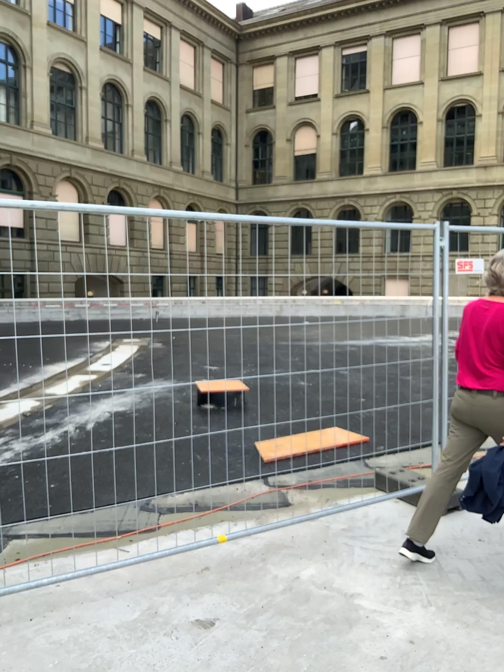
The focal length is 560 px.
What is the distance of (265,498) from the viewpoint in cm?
412

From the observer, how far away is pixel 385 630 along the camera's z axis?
255cm

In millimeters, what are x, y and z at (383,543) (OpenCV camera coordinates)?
(786, 1264, 3408)

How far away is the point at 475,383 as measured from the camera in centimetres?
306

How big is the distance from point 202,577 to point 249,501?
3.56 feet

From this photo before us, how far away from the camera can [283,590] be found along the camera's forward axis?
2.89 metres

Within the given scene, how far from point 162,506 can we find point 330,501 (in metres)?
1.20

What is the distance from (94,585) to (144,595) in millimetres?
299

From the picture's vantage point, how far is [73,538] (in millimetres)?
3523

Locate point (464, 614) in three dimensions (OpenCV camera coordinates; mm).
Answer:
(997, 1321, 2660)

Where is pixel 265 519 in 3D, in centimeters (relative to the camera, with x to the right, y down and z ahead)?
(8, 124, 377)

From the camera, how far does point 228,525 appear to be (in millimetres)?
3691

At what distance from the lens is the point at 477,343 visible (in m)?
3.07

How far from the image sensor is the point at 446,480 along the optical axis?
10.0 feet

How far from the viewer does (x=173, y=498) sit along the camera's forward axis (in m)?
4.04
